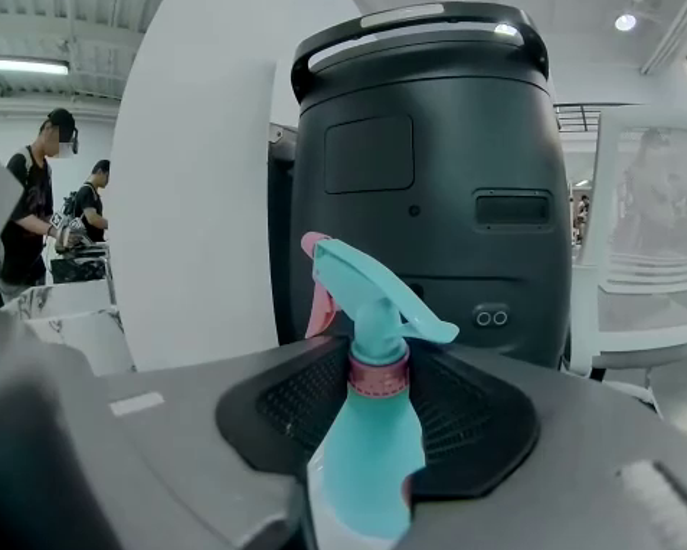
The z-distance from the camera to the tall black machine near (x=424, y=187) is 274 millimetres.
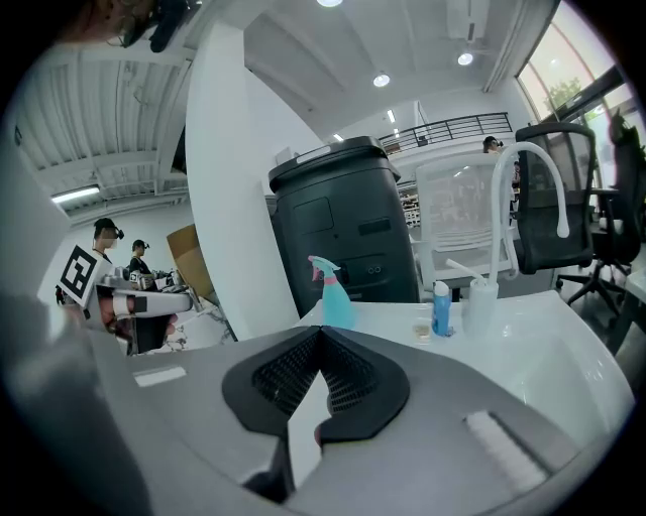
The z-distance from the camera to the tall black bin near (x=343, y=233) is 563 millimetres.
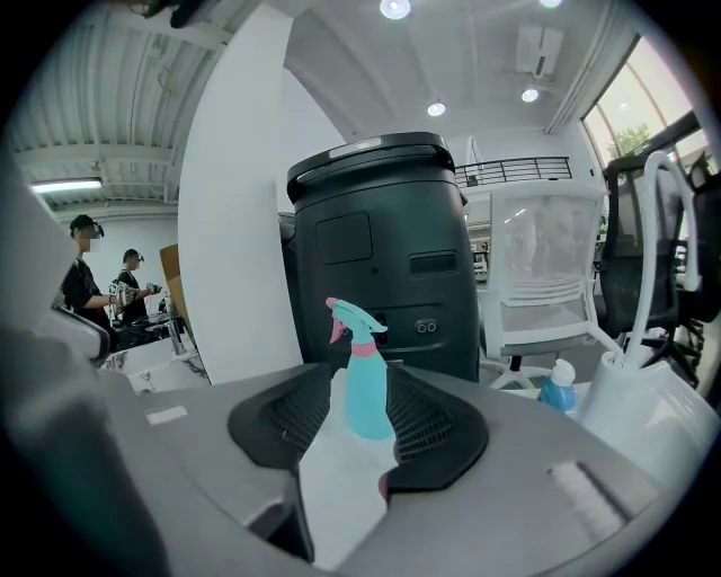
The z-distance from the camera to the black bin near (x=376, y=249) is 417 millimetres.
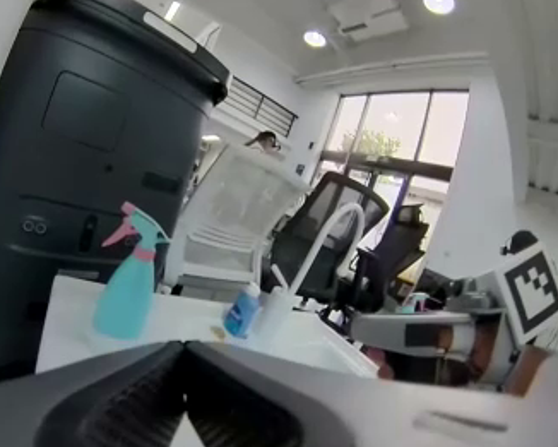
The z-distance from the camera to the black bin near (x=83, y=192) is 407 millimetres.
